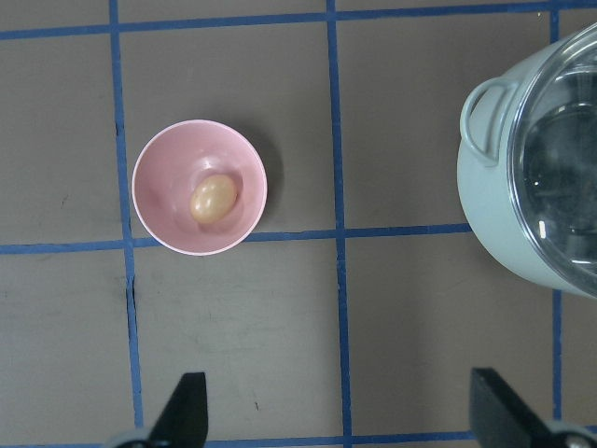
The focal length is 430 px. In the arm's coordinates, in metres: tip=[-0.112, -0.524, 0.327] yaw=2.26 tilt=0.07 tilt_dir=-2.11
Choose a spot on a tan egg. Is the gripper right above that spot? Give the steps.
Tan egg: pixel (215, 195)
Where the gripper would land: (319, 265)
Offset right in the image ≈ -0.111 m
Offset up in the image ≈ 0.079 m
Image right, in the arm's axes = (cos(yaw), sin(yaw)) = (cos(2.26), sin(2.26)) = (-0.636, 0.772)
Image up, in the arm's axes = (-sin(yaw), cos(yaw)) = (-0.772, -0.636)
Move = offset right × image right + offset up × image up = -0.111 × (-0.636, 0.772) + 0.079 × (-0.772, -0.636) = (0.010, -0.136) m
Goal = tip + move = (-0.112, -0.524) + (0.010, -0.136) = (-0.102, -0.660) m
Length of the move = √(0.010² + (-0.136)²) = 0.136 m
Lined up (within 0.02 m)? 0.136 ≥ 0.02, so no
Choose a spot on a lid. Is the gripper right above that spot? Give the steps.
Lid: pixel (552, 151)
Where the gripper would land: (319, 265)
Offset right in the image ≈ 0.237 m
Offset up in the image ≈ 0.117 m
Image right, in the arm's axes = (cos(yaw), sin(yaw)) = (cos(2.26), sin(2.26)) = (-0.636, 0.772)
Image up, in the arm's axes = (-sin(yaw), cos(yaw)) = (-0.772, -0.636)
Move = offset right × image right + offset up × image up = 0.237 × (-0.636, 0.772) + 0.117 × (-0.772, -0.636) = (-0.241, 0.109) m
Goal = tip + move = (-0.112, -0.524) + (-0.241, 0.109) = (-0.353, -0.415) m
Length of the move = √((-0.241)² + 0.109²) = 0.265 m
Lined up (within 0.02 m)? 0.265 ≥ 0.02, so no
